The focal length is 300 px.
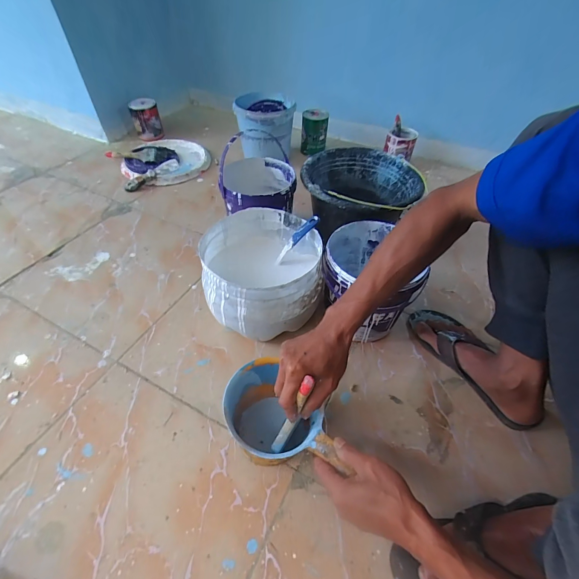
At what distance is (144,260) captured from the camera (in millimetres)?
781

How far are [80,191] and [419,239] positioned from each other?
1033mm

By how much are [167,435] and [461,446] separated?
49.9cm

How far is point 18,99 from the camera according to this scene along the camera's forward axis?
125.7cm

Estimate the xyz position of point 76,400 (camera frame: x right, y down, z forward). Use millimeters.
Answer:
(-380, 199, 540)

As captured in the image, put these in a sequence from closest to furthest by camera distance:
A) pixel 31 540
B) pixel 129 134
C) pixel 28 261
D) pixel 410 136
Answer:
pixel 31 540 < pixel 28 261 < pixel 410 136 < pixel 129 134

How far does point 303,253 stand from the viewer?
0.664 metres

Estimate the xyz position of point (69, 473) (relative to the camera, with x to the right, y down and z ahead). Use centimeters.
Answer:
(-34.4, 28.7, 47.2)

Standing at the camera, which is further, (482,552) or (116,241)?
(116,241)

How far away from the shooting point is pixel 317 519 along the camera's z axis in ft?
1.451

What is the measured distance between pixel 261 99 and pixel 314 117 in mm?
267

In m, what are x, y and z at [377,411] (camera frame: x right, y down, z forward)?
(0.160, 0.222, 0.549)

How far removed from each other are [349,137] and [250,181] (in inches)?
29.99

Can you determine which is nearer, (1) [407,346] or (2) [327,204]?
(1) [407,346]

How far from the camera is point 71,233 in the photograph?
0.834m

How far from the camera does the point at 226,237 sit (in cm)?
65.0

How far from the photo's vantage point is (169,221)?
873mm

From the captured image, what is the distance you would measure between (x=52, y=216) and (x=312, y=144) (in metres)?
0.909

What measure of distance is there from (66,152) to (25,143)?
0.649 feet

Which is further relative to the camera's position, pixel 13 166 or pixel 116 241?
pixel 13 166

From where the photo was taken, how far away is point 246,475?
18.87 inches

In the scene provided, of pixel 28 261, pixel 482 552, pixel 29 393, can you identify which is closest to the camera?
pixel 482 552

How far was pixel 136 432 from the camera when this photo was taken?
50.8 cm
